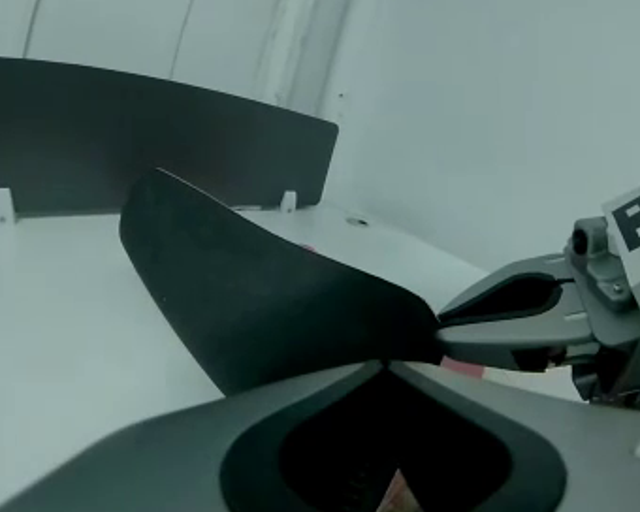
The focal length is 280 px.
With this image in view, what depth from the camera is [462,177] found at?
0.692m

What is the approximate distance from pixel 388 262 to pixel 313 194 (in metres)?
0.318

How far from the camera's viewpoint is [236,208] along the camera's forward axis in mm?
663

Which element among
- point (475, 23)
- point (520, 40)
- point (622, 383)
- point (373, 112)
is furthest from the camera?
point (373, 112)

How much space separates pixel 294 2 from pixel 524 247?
2.719 feet

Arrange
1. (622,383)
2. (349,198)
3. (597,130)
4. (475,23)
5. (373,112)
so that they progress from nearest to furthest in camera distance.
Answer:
(622,383)
(597,130)
(475,23)
(373,112)
(349,198)

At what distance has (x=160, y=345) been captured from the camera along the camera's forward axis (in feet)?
0.891

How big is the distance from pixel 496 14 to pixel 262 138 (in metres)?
0.732

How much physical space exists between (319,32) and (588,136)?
76.5 cm

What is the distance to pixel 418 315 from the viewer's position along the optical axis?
0.172 meters

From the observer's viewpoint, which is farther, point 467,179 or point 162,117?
point 467,179

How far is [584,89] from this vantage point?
1.416 ft

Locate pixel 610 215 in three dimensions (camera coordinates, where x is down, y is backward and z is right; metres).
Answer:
(-0.021, -0.115, 0.173)

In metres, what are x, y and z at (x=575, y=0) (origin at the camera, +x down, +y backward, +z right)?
(-0.671, -0.375, 0.630)

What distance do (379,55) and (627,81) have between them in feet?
2.425

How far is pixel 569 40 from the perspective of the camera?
0.421 meters

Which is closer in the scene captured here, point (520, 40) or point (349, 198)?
point (520, 40)

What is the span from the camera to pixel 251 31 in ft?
1.879

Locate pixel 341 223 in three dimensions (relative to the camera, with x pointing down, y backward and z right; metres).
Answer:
(-0.090, -0.772, 0.058)

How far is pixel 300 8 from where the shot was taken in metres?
0.530

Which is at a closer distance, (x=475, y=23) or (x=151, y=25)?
(x=151, y=25)

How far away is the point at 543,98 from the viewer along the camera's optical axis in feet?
1.661

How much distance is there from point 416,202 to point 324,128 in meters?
0.345
